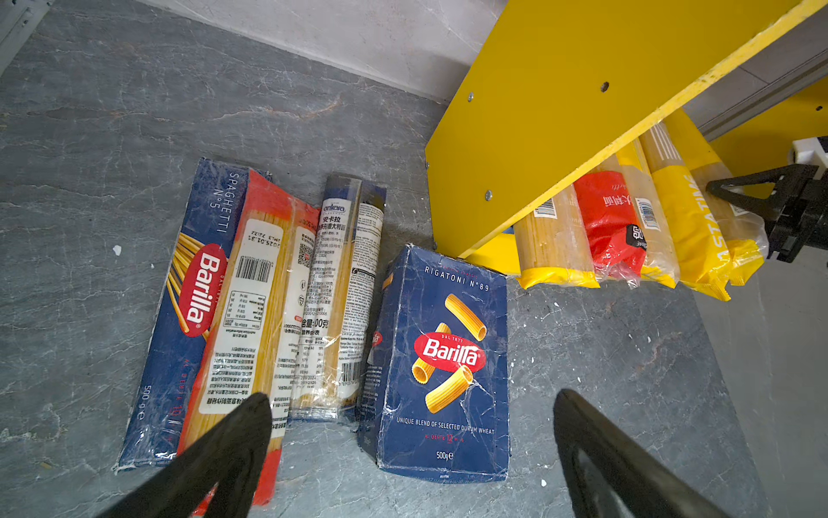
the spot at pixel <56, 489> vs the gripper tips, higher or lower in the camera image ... Lower.
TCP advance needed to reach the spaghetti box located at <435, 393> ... 12.0 cm.
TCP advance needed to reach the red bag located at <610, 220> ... 20.9 cm.
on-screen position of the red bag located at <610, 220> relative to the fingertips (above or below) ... Above.
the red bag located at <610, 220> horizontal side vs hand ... Right.
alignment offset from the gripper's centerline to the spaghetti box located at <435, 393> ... 2.2 cm to the right and 14.5 cm down.
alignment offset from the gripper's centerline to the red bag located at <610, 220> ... 20.3 cm to the right and 2.2 cm down.
